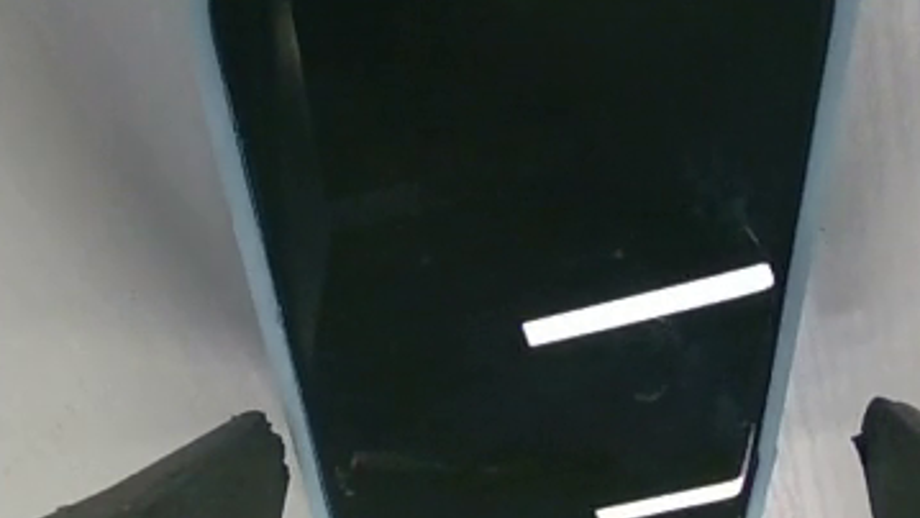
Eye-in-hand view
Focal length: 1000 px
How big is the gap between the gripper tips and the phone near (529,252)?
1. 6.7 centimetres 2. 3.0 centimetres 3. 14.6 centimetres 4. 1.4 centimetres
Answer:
2.
